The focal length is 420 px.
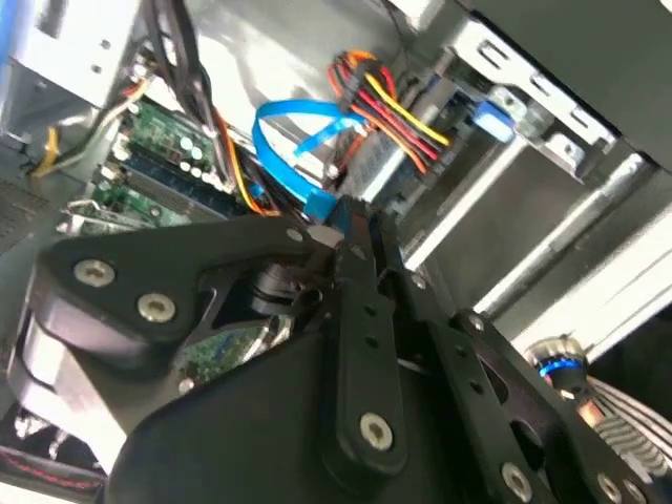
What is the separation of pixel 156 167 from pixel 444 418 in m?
0.295

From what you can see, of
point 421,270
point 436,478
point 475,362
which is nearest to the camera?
point 436,478

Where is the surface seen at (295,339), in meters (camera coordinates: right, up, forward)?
(-0.008, -0.018, 0.083)

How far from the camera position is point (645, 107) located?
15.5 cm

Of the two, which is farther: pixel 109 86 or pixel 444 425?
pixel 109 86

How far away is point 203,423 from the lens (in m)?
0.060

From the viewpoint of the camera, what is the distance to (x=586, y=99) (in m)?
0.153

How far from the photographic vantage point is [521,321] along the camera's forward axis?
8.18 inches

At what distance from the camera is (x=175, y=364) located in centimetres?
7.2

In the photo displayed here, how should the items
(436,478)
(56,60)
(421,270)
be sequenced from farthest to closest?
(421,270), (56,60), (436,478)

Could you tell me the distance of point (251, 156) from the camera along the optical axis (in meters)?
0.278

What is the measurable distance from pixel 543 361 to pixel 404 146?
0.369 m

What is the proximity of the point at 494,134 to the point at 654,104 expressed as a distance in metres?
0.057

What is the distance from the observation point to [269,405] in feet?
0.220

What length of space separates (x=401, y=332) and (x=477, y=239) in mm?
176

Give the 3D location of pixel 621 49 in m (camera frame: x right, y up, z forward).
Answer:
(0.101, 0.070, 0.144)

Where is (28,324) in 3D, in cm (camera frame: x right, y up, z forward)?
(-5.1, -1.3, 6.9)

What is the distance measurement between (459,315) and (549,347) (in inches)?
15.60

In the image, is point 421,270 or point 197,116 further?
point 421,270

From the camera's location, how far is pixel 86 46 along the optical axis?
0.150 m

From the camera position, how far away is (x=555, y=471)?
0.085 metres

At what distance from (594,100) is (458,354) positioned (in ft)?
0.396

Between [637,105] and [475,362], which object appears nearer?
[475,362]
